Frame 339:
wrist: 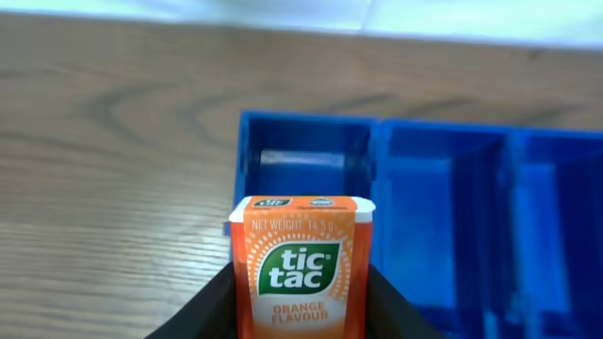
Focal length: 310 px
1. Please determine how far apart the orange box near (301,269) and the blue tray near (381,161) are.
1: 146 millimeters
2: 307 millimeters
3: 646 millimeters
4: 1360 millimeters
1
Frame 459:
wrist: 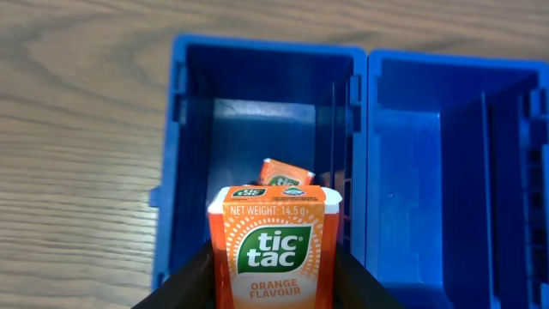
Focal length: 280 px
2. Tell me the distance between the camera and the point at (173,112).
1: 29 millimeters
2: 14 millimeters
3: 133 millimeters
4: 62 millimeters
3
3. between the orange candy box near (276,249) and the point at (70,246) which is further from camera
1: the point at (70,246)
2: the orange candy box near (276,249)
1
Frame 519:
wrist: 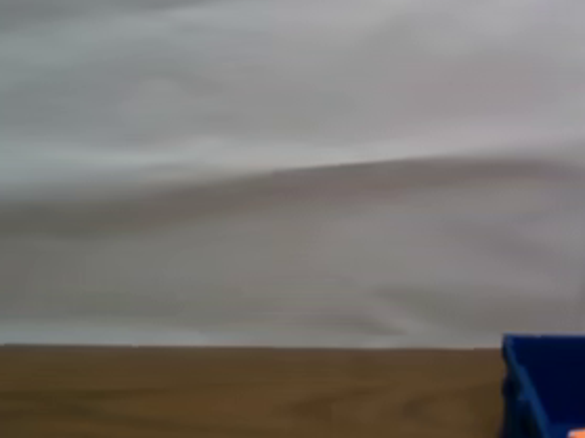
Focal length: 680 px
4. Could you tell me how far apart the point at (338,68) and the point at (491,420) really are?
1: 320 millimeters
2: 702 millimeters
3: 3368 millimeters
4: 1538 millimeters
1
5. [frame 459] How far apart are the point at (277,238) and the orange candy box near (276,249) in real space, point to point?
3 millimeters
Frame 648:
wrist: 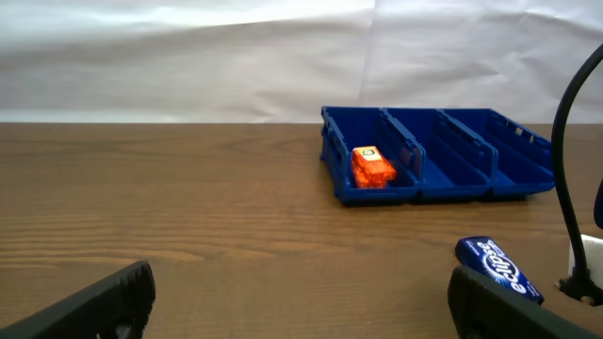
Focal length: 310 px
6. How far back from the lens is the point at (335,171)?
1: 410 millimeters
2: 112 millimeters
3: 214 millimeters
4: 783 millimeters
1
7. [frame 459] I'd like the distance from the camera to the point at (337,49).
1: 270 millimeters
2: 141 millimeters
2
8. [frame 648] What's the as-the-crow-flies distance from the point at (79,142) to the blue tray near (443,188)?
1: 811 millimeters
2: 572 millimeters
2
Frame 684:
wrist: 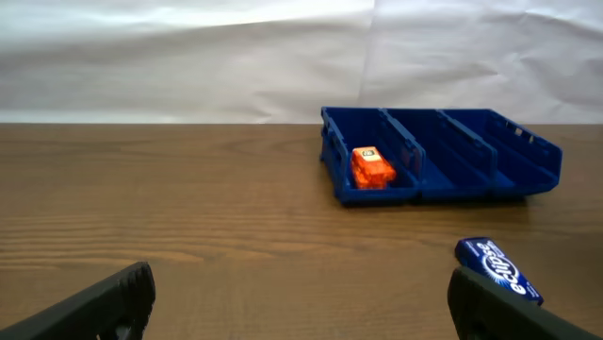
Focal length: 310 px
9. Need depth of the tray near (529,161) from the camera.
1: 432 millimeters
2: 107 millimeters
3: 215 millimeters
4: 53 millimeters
1
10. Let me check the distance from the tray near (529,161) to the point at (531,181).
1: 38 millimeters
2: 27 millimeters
2
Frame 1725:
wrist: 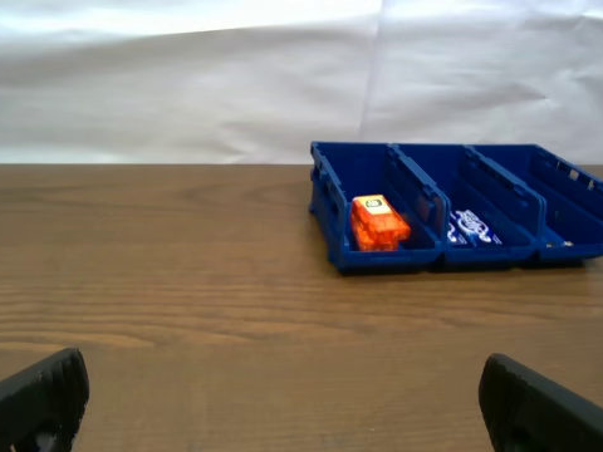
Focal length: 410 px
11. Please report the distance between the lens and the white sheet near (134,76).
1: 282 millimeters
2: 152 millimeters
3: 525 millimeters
3
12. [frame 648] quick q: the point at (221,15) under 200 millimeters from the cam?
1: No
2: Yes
1
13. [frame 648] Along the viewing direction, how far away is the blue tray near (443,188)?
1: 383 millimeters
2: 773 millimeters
1
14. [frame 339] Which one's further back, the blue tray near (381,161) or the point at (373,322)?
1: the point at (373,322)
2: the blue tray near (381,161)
2
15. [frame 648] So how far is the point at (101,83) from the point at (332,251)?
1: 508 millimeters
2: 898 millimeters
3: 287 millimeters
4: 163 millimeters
1
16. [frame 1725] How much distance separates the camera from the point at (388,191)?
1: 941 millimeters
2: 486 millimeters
2
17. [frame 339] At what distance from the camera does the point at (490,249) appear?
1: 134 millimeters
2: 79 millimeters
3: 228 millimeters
3
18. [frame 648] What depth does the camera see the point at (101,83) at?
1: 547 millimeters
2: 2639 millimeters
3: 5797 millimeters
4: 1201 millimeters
1
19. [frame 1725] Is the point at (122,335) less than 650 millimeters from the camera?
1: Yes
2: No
1
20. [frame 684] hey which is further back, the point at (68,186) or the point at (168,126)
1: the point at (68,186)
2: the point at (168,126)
2
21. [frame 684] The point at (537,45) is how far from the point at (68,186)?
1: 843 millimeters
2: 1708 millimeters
1
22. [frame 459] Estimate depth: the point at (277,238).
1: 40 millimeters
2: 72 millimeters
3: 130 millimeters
2
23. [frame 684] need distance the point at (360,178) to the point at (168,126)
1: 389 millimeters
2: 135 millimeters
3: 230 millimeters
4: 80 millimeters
1
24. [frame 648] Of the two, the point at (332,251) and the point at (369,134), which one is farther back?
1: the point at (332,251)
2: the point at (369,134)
2
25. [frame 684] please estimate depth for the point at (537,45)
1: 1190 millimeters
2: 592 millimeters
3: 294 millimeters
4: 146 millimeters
2
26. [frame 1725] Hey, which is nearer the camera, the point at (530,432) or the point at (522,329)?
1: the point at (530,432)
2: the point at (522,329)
1
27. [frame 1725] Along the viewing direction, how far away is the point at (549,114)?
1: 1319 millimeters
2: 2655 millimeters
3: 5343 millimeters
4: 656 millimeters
4
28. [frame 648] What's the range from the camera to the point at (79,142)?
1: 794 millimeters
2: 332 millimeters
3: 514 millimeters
3
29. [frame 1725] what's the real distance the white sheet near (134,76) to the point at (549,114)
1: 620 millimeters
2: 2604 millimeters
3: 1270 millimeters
1
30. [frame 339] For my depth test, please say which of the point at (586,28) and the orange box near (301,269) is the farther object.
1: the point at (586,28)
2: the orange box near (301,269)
1
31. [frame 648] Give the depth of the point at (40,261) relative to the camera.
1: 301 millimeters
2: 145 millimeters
1
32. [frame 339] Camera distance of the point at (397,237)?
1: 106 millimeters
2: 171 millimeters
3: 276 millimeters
3
